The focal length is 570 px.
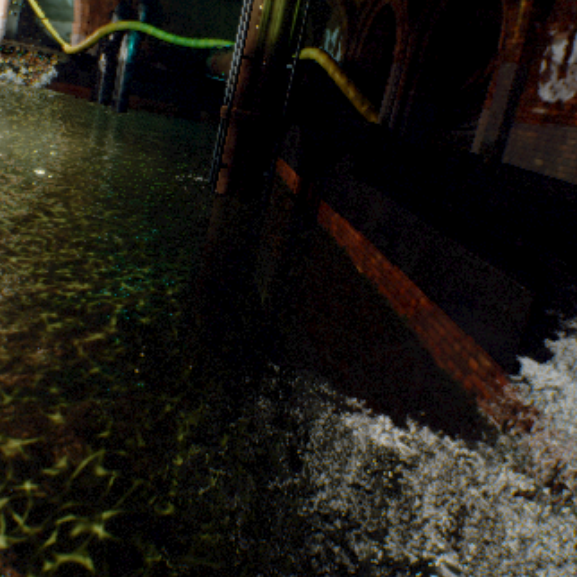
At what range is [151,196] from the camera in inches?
977

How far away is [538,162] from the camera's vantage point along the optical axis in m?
8.43

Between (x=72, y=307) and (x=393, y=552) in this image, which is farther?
(x=72, y=307)

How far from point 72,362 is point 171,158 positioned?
15093mm

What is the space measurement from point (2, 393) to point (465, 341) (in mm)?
8682

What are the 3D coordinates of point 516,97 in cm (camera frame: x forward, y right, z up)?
(897, 361, 308)

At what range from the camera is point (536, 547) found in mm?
4600

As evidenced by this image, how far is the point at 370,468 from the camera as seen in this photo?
24.5 feet

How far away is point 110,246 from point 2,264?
12.8 ft

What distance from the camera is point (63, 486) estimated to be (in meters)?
9.14

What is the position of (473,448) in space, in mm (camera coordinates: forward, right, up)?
(5434, 1580, -1316)

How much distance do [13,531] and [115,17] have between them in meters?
22.1

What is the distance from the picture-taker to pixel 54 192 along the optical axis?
2288cm

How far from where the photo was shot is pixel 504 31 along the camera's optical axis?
30.5 feet

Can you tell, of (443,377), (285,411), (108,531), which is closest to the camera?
(443,377)

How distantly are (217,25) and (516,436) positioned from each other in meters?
25.2

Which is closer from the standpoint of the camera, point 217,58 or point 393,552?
point 393,552

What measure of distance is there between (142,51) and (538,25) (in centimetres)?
2124

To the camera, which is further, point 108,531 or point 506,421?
point 108,531

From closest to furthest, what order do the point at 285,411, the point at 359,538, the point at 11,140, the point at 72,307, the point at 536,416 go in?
the point at 359,538, the point at 536,416, the point at 285,411, the point at 72,307, the point at 11,140

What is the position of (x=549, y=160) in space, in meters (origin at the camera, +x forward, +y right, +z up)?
(8.20, 3.67, 1.88)

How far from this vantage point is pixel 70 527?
8.50 metres

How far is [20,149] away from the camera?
24159 mm
